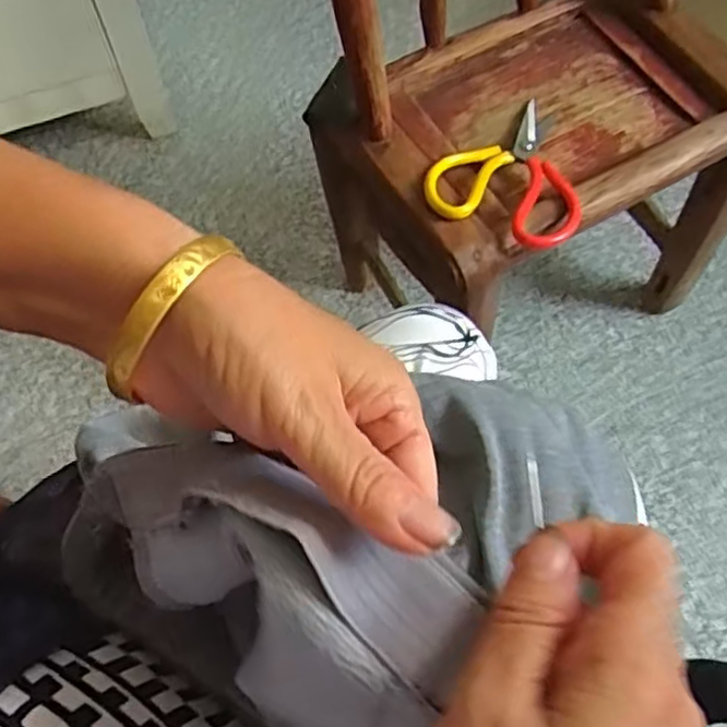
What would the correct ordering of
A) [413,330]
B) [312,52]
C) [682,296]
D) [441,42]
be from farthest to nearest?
[312,52]
[682,296]
[441,42]
[413,330]

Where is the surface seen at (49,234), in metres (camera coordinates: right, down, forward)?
(-0.090, -0.037, 0.209)

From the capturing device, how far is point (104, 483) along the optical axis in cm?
28.4

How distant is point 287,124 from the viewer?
1088mm

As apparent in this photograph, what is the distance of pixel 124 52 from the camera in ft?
3.12

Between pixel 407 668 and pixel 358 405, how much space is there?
7.6 cm

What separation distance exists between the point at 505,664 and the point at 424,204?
48.2 centimetres

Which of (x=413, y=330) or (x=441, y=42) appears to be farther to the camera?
(x=441, y=42)

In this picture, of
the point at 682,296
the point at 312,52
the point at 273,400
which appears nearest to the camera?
the point at 273,400

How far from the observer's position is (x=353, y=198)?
769mm

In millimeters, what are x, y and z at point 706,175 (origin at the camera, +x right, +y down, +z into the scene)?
(348, -191, 743)

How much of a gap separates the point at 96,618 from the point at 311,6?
1141 mm

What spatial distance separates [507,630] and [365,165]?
1.799 ft

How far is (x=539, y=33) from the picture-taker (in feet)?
2.45

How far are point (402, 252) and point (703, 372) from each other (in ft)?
1.45

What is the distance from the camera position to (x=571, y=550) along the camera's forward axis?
20.6 centimetres

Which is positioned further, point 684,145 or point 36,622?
point 684,145

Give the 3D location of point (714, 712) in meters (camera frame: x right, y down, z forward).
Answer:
(0.271, 0.270, 0.566)

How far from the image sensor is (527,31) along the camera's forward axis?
74.3 centimetres

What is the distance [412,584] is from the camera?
0.692 feet

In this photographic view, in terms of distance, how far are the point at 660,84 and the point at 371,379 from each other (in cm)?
63.8

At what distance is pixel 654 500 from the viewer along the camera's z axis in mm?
837

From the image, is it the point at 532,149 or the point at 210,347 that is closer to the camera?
the point at 210,347
